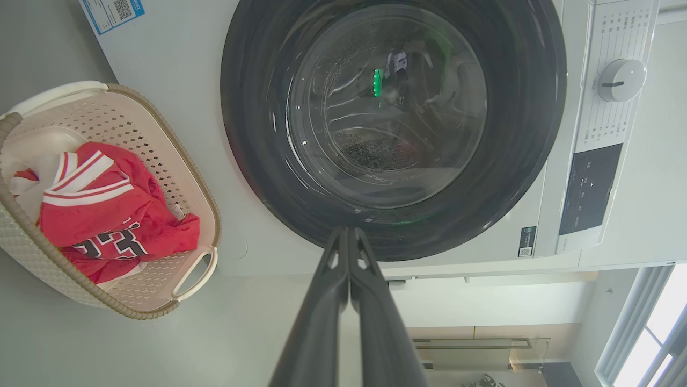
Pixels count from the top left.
What's the camera's distance to the spot at pixel <395, 243>?
Answer:
The depth is 43.0 cm.
Could you check which is nearer to the camera, the spot at pixel <528, 104> or the spot at pixel <462, 161>?
Answer:
The spot at pixel <528, 104>, it seems.
distance from camera to the spot at pixel <344, 198>?
Answer:
That's 46.0 cm.
The spot at pixel <241, 97> — depth?
Answer:
Somewhere near 36.9 cm.
Tell me the distance from the camera to the spot at pixel <462, 76>.
Answer:
About 37.2 cm.
Now find how far the spot at pixel <344, 198> is from the spot at pixel <378, 247>.
Answer:
They're about 10.2 cm apart.
How far from the camera would you say the spot at pixel <378, 247> is?
Answer:
Estimated at 43.7 cm.
